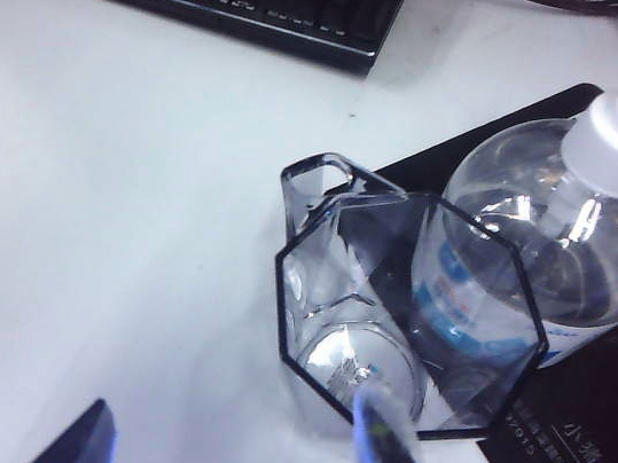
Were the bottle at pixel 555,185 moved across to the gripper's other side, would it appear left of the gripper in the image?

Yes

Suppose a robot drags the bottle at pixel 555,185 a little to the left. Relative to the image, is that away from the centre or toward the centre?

Toward the centre

